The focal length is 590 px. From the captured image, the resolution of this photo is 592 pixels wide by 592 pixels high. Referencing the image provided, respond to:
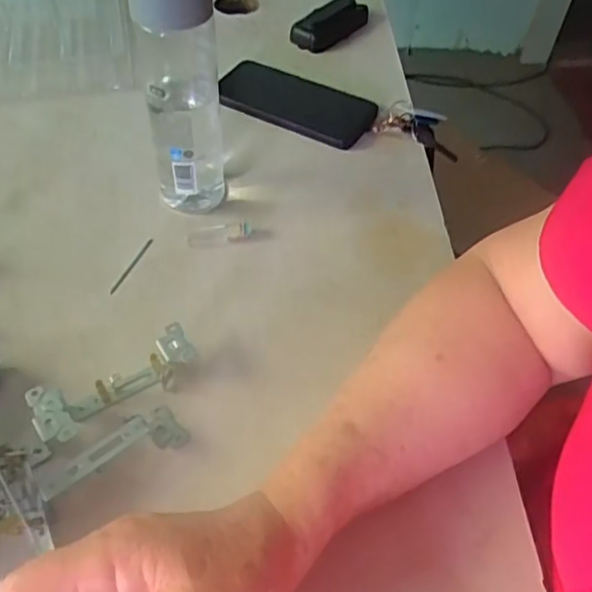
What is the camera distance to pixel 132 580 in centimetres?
25.3

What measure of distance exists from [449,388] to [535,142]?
182.3 cm

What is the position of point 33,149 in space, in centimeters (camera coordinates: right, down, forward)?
(-26.9, -15.0, 58.8)

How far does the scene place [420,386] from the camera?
0.33 m

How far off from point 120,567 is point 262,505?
0.07m

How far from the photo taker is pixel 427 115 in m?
0.59

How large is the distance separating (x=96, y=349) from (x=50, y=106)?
0.31 m

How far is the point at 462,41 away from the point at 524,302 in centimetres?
228.9

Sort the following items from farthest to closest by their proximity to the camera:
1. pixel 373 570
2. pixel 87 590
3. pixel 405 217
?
pixel 405 217, pixel 373 570, pixel 87 590

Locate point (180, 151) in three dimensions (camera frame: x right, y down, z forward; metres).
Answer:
(-0.088, -0.111, 0.442)

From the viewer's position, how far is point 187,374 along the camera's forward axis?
1.323 ft

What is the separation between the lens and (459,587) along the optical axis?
0.33 meters

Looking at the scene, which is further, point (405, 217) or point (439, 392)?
point (405, 217)

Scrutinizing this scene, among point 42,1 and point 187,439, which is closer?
point 187,439

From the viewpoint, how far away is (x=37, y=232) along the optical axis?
48.5 cm

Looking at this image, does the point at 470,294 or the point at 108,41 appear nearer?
the point at 470,294

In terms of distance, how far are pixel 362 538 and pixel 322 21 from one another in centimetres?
57.5

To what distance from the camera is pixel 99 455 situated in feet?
1.13

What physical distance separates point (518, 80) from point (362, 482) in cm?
255.6

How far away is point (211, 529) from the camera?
0.896 feet

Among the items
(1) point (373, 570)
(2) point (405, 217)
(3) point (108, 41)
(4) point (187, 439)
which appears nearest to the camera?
(1) point (373, 570)

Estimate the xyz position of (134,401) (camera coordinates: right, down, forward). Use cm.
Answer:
(-10.9, 7.1, 39.2)

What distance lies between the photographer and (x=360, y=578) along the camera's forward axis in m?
0.33
